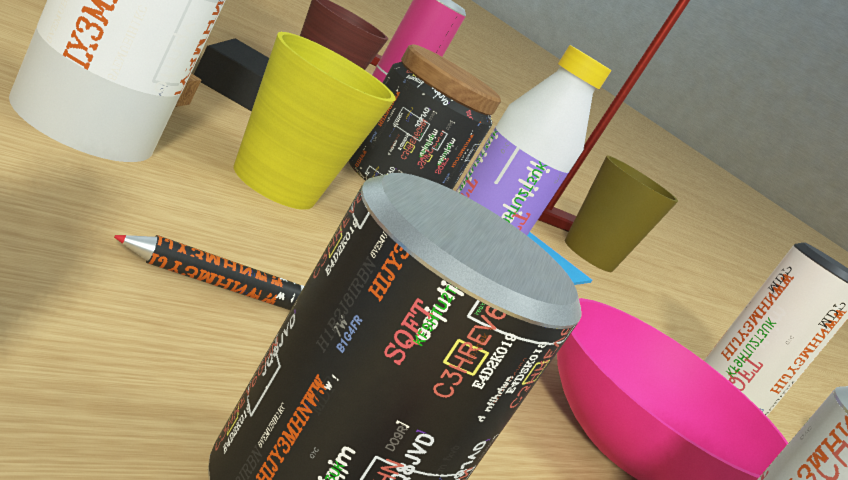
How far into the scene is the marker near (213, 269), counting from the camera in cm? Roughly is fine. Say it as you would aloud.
Thirty-six centimetres.
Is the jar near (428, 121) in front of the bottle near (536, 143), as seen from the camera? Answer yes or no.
No.
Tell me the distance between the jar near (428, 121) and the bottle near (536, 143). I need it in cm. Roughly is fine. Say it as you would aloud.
Twelve centimetres.
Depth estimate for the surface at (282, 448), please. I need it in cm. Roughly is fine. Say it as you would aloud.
Twenty-three centimetres.
